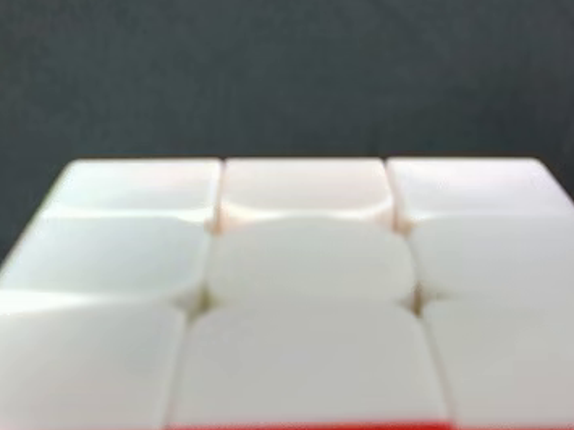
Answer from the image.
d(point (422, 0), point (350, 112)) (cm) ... 8.4
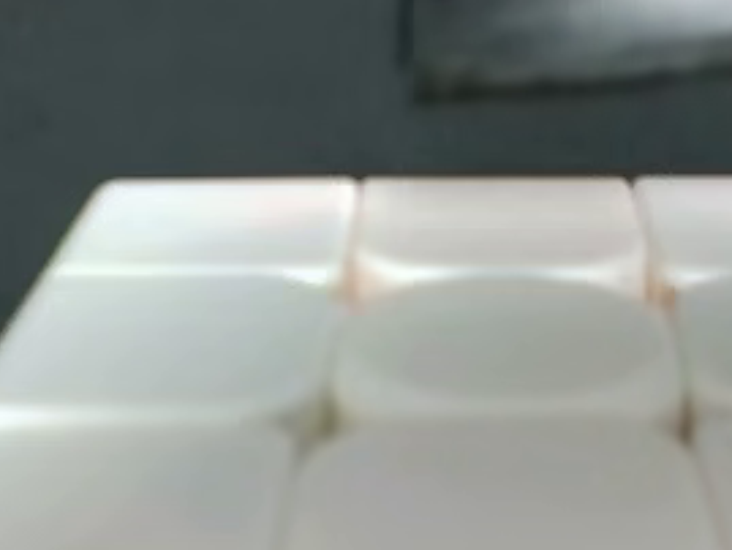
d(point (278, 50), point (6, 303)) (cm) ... 10.1
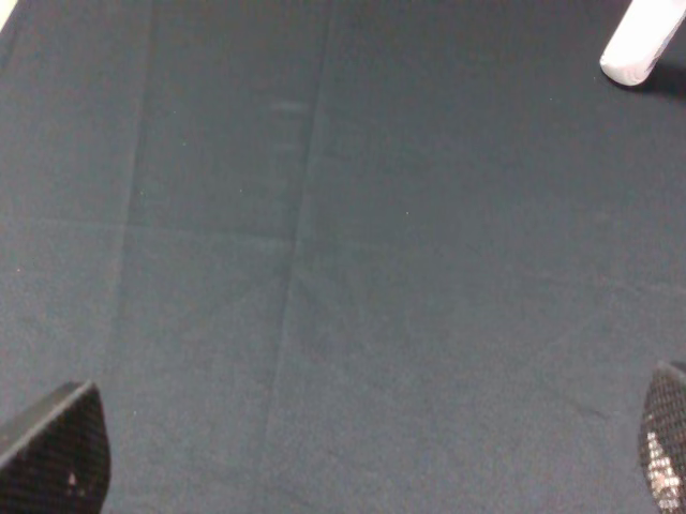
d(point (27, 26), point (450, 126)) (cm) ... 31.5
